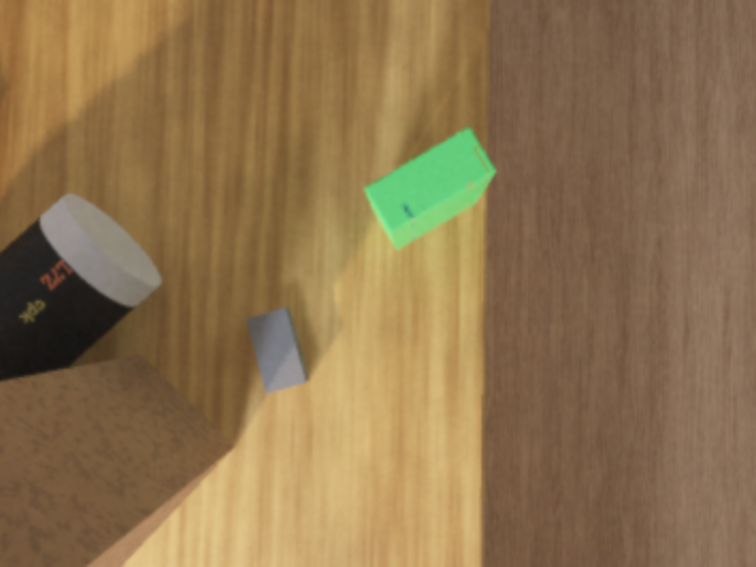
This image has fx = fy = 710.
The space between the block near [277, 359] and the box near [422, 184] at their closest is 2.6 inches.
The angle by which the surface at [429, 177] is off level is 0°.
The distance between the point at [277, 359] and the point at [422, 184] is 5.4 inches.
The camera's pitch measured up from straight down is 3°.
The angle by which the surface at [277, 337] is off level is 0°.
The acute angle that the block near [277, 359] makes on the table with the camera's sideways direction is 74°.
